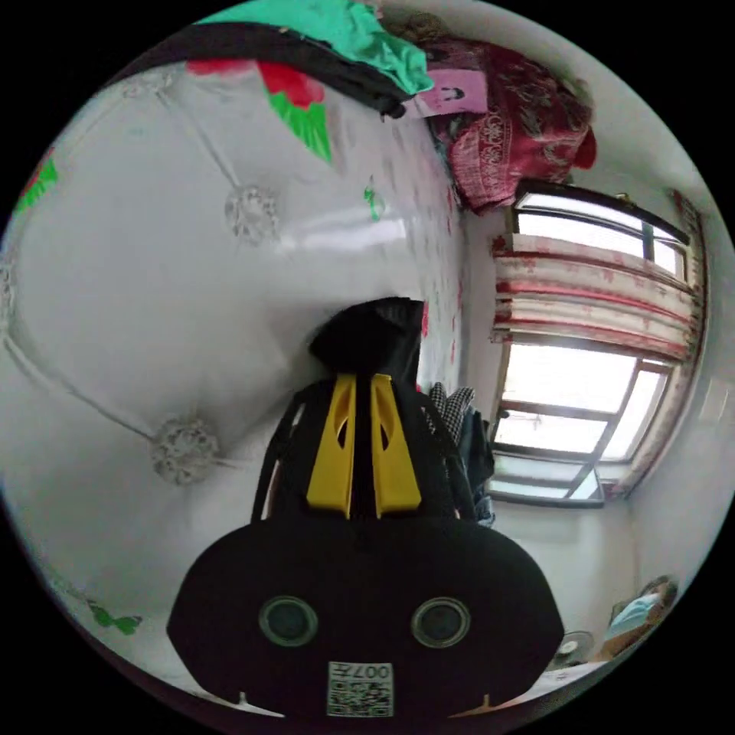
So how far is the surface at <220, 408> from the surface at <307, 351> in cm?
6.9 cm.
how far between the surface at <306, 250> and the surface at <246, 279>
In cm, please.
5.2 cm.
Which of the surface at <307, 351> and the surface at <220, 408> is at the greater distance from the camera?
The surface at <307, 351>.
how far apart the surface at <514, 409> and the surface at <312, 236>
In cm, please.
234.6 cm.
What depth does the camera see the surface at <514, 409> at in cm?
186.8 cm.
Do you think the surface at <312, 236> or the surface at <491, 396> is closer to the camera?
The surface at <312, 236>.
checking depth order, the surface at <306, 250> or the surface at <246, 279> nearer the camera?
The surface at <246, 279>.
